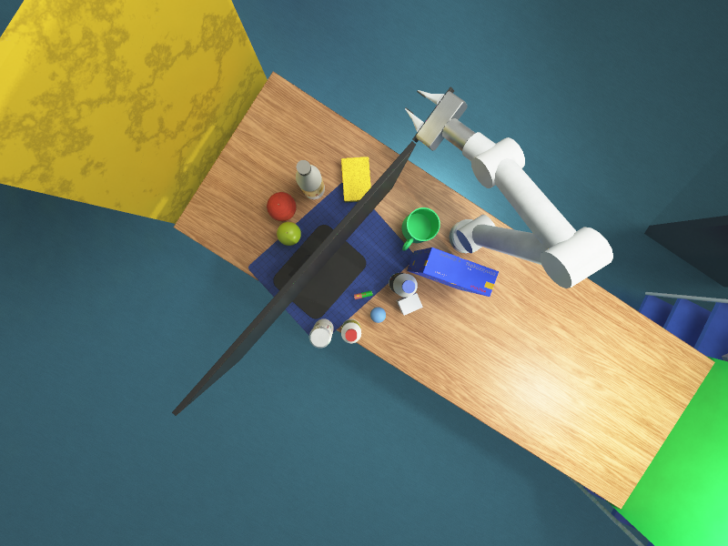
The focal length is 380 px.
the block near [409, 304] depth (from camera): 101.6 cm.
the bottle near [309, 180] depth (from camera): 87.2 cm.
the box near [453, 271] depth (from camera): 82.5 cm.
